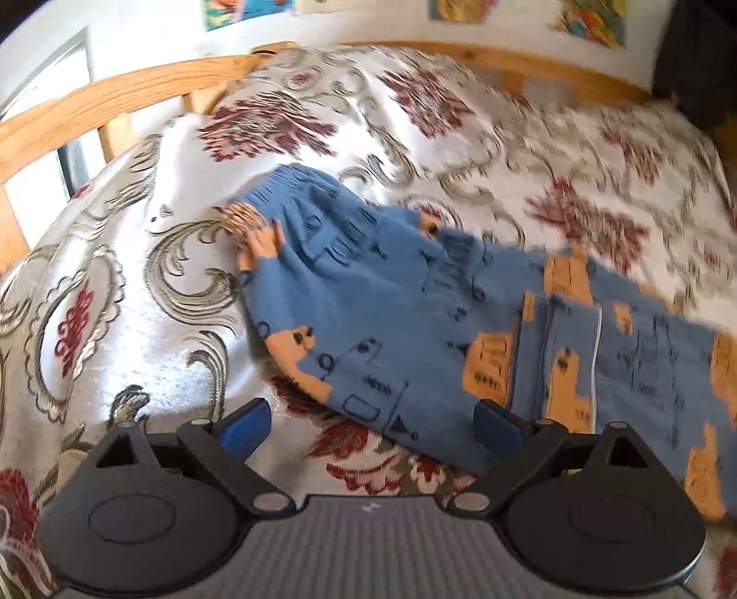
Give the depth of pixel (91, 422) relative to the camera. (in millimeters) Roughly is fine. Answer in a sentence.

The camera is separated from pixel (91, 422) by 95 mm.

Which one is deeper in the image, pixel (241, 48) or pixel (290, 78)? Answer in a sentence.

Looking at pixel (290, 78) and pixel (241, 48), the one further back is pixel (241, 48).

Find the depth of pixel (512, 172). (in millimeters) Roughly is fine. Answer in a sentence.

The range from the camera to pixel (512, 172) is 416 mm.

